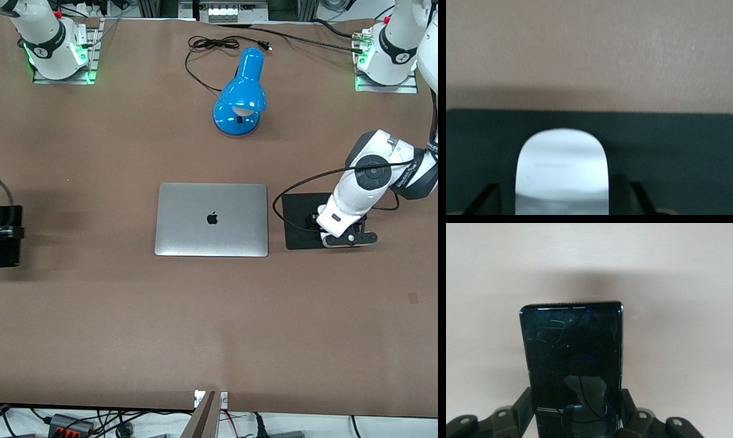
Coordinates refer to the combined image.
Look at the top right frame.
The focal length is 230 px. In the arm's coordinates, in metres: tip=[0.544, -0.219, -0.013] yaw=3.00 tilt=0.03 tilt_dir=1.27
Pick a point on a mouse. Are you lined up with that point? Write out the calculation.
Mouse: at (561, 184)
Spot straight below the gripper: (565, 188)
Error right in the image ≈ -0.002 m
Error up in the image ≈ 0.012 m
Image right, in the arm's axes = (cos(yaw), sin(yaw)) = (cos(3.00), sin(3.00)) = (-0.990, 0.141)
Image up, in the arm's axes = (-sin(yaw), cos(yaw)) = (-0.141, -0.990)
Move = error right × image right + error up × image up = -0.002 × (-0.990, 0.141) + 0.012 × (-0.141, -0.990) = (0.000, -0.012) m
Target = tip + move = (0.544, -0.219) + (0.000, -0.012) = (0.544, -0.231) m
Length of the move = √(0.000² + (-0.012)²) = 0.012 m
Lined up (within 0.02 m)? 0.012 < 0.02, so yes
